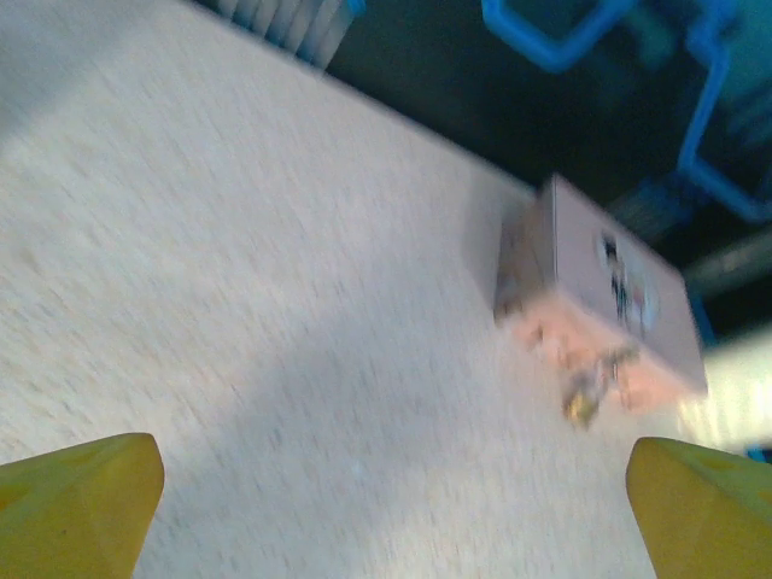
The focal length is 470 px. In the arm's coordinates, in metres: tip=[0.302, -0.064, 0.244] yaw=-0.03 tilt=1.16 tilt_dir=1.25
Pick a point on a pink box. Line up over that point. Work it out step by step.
Pink box: pixel (583, 292)
Spot straight below the gripper: (155, 550)
Offset right in the image: about 0.315 m
Offset up in the image: about 0.237 m
Image right, in the arm's axes = (cos(yaw), sin(yaw)) = (cos(-0.03), sin(-0.03)) = (1.000, -0.030)
Image up, in the arm's axes = (-sin(yaw), cos(yaw)) = (0.030, 1.000)
Move = offset right * image right + offset up * image up = 0.315 * (1.000, -0.030) + 0.237 * (0.030, 1.000) = (0.322, 0.228) m
New position = tip + move = (0.302, -0.064) + (0.322, 0.228) = (0.624, 0.164) m
Length of the move = sqrt(0.322^2 + 0.228^2) = 0.395 m
Lined up before moving (within 0.02 m)? 0.395 >= 0.02, so no
